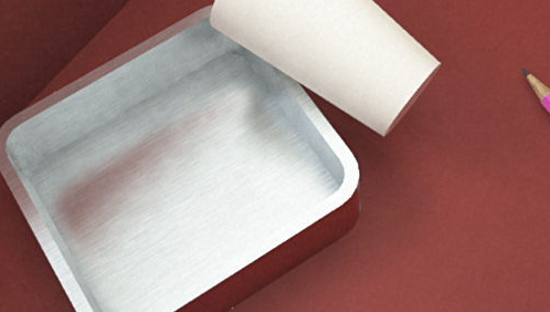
What depth would a depth sensor at the camera report for the tray located at (177, 184)? I need it in inches. Answer in a sentence.
It's 22.1 inches away.
What depth would a depth sensor at the camera report for the cup located at (321, 30)? I need it in inches. Answer in a sentence.
It's 19.1 inches away.
What depth would a depth sensor at the camera report for the spot at (535, 253)? I need it in inches. Answer in a sentence.
It's 20.6 inches away.
What depth would a depth sensor at the camera report for the spot at (75, 37)? I need it in inches. Answer in a sentence.
It's 23.5 inches away.
